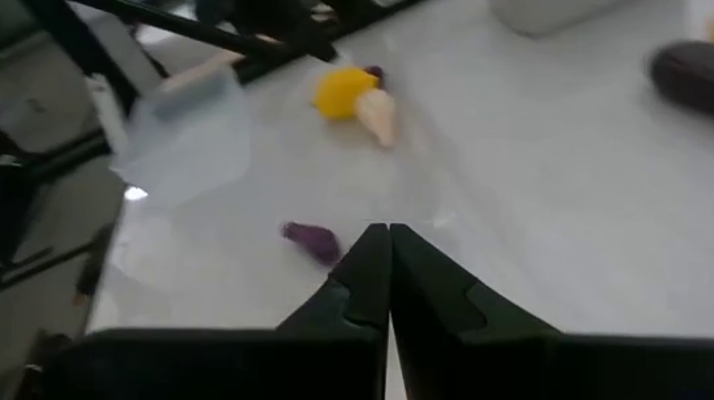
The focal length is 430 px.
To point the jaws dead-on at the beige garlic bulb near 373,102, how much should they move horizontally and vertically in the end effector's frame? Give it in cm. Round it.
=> 1 centimetre right and 3 centimetres down.
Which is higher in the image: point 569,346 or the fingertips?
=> The fingertips are higher in the image.
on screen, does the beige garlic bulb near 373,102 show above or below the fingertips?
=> In the image, the beige garlic bulb near 373,102 is above the fingertips.
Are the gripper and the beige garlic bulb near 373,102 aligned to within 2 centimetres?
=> No.
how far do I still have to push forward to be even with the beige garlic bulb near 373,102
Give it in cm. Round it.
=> 31 centimetres.
